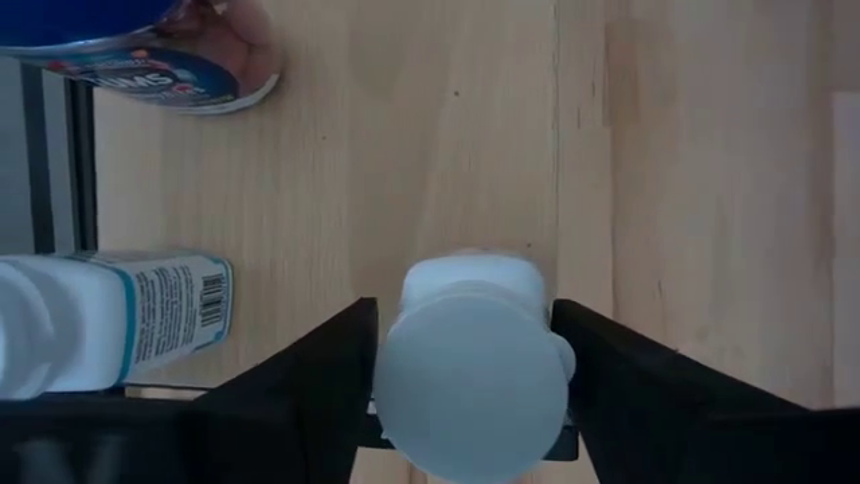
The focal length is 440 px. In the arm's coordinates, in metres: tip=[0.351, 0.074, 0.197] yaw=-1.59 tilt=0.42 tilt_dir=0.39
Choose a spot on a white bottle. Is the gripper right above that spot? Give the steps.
White bottle: at (469, 377)
Where the gripper would land: (473, 322)
Error right in the image ≈ 0.002 m
Error up in the image ≈ -0.007 m
Image right, in the arm's axes = (cos(yaw), sin(yaw)) = (cos(-1.59), sin(-1.59)) = (-0.019, -1.000)
Image up, in the arm's axes = (-sin(yaw), cos(yaw)) = (1.000, -0.019)
Move = error right * image right + error up * image up = 0.002 * (-0.019, -1.000) + (-0.007) * (1.000, -0.019) = (-0.007, -0.002) m
Goal = tip + move = (0.351, 0.074) + (-0.007, -0.002) = (0.344, 0.072) m
Distance to move = sqrt((-0.007)^2 + (-0.002)^2) = 0.007 m
Lined up (within 0.02 m)? 0.007 < 0.02, so yes
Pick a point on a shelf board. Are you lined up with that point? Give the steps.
Shelf board: at (444, 135)
Where the gripper would land: (473, 322)
Error right in the image ≈ -0.015 m
Error up in the image ≈ 0.064 m
Image right, in the arm's axes = (cos(yaw), sin(yaw)) = (cos(-1.59), sin(-1.59)) = (-0.019, -1.000)
Image up, in the arm's axes = (-sin(yaw), cos(yaw)) = (1.000, -0.019)
Move = error right * image right + error up * image up = -0.015 * (-0.019, -1.000) + 0.064 * (1.000, -0.019) = (0.064, 0.014) m
Goal = tip + move = (0.351, 0.074) + (0.064, 0.014) = (0.415, 0.088) m
Distance to move = sqrt(0.064^2 + 0.014^2) = 0.066 m
Lined up (within 0.02 m)? 0.066 >= 0.02, so no
